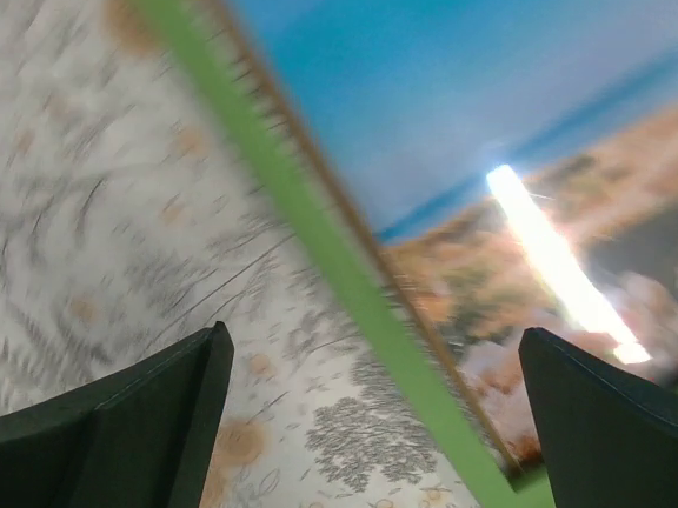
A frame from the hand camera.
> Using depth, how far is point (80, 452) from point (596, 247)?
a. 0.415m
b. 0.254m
b
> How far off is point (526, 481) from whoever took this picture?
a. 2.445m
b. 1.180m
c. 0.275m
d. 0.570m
c
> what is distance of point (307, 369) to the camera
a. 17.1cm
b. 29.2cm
b
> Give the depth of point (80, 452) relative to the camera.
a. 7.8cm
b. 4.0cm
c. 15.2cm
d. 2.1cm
a
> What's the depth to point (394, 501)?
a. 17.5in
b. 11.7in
b
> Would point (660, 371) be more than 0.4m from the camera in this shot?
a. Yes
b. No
b
